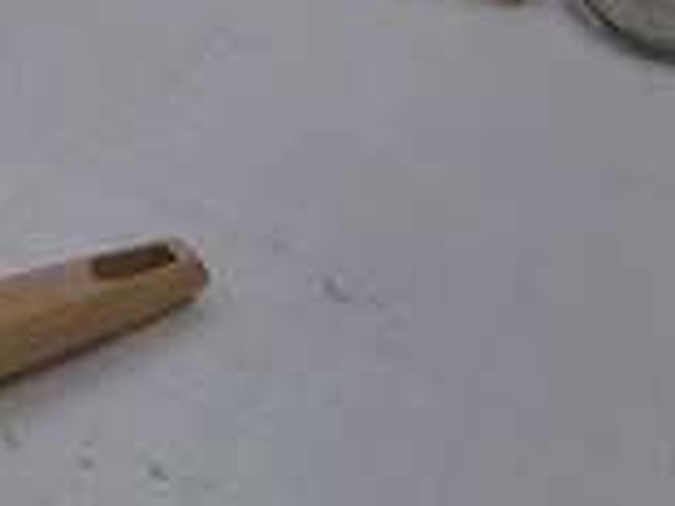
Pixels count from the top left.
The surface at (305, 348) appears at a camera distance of 22.4 cm.
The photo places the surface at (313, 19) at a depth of 35.5 cm.
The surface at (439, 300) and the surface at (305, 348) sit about 4.4 cm from each other.
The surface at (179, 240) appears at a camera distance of 22.1 cm.
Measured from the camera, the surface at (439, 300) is 25.0 cm away.
